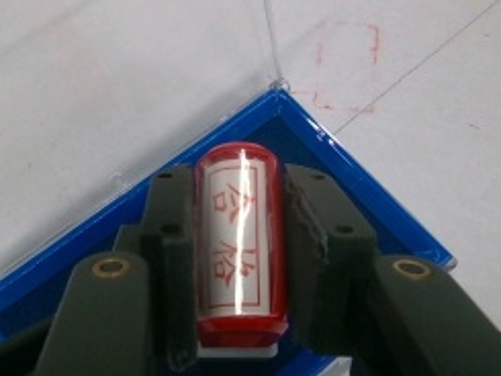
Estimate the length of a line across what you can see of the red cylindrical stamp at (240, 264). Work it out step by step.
Physical size ≈ 4.9 cm
Edge pixels: (238, 143), (243, 346)
Size in pixels = sqrt((243 - 238)^2 + (346 - 143)^2) = 203 px
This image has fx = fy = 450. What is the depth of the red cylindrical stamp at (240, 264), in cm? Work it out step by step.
Depth = focal length * physical size / size in pixels = 450 * 4.9 / 203 = 10.9 cm
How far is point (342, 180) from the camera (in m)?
0.15
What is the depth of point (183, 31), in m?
0.19
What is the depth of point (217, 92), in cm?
17.9
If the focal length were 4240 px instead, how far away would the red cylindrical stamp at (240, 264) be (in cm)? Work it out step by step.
Depth = focal length * physical size / size in pixels = 4240 * 4.9 / 203 = 102.3 cm
